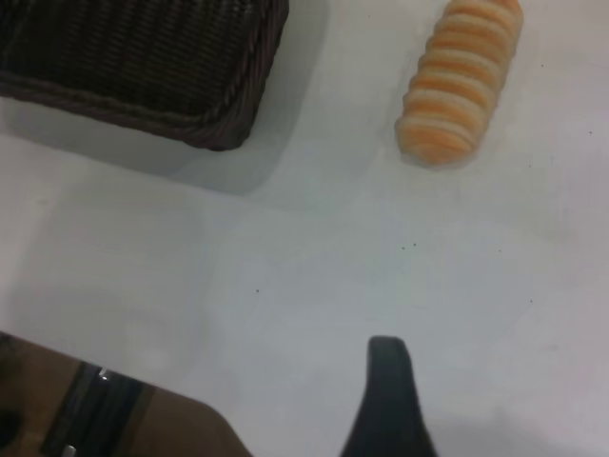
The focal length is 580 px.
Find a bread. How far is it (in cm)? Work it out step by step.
Pixel: (461, 81)
Opposite edges: (419, 61), (500, 94)
Size in the image = sqrt((500 - 419)^2 + (94 - 61)^2) = 87 px
Physical size ≈ 6.3 cm
Distance = focal length * physical size / size in the image = 580 * 6.3 / 87 = 42.0 cm
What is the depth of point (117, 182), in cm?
46.7
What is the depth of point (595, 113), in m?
0.435
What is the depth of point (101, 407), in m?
0.418
